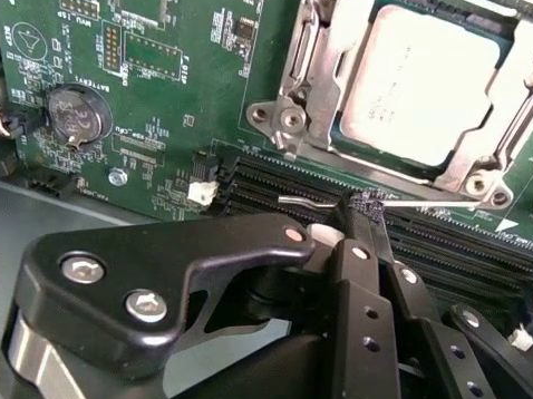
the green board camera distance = 6.3 in.
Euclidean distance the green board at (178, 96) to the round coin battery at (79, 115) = 1.5 in.
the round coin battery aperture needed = 0.9 in.
